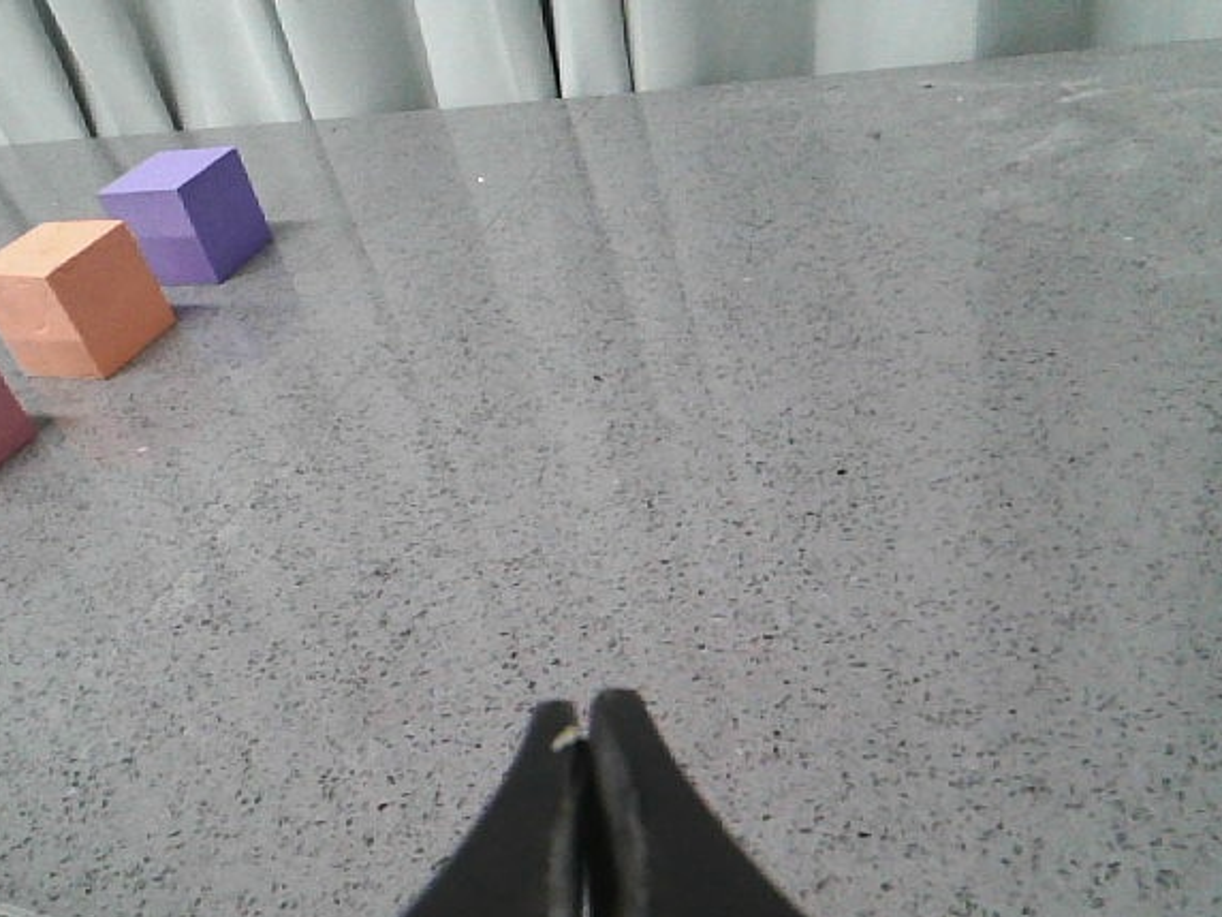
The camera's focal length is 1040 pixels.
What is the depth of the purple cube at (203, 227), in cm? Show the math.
True size ≈ 9.0 cm
Edge pixels: (154, 154), (232, 271)
Size in pixels = √((232 - 154)² + (271 - 154)²) = 141 px
Depth = focal length · true size / size in pixels = 1040 · 9.0 / 141 = 66.4 cm
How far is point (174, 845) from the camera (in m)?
0.30
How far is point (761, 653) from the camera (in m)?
0.30
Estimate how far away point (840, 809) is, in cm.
25.9
